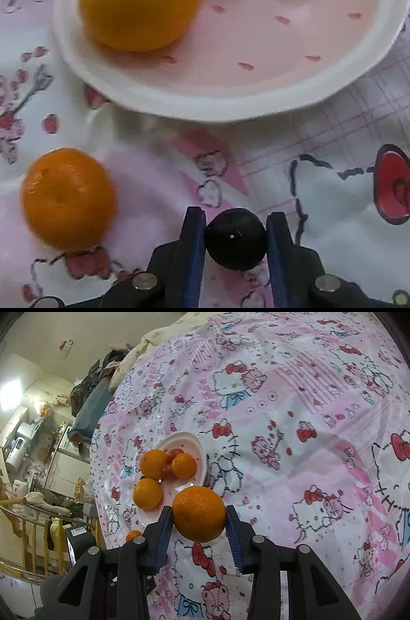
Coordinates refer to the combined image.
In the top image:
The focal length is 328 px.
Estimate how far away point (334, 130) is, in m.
0.147
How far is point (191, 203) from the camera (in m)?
0.143
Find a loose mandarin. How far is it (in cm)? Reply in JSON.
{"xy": [69, 198], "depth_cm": 11.2}
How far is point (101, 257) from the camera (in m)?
0.134
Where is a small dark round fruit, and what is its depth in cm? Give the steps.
Location: (235, 239)
Edges: (214, 217), (260, 263)
Size in pixels = √((260 - 214)² + (263 - 217)²) = 65 px
Physical size ≈ 2.4 cm
Distance from the camera = focal length × physical size / size in pixels = 328 × 2.4 / 65 = 12.1 cm
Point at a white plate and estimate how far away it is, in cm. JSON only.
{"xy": [386, 20], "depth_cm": 13.8}
